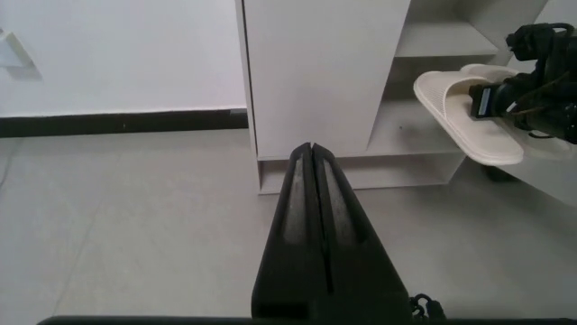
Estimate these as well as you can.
Say the depth of the spot at pixel 365,30. Answer: 16 inches or so.
Need to know if the spot at pixel 218,263 is further from the camera than the white slippers. Answer: yep
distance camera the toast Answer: I can't find the toast in this picture.
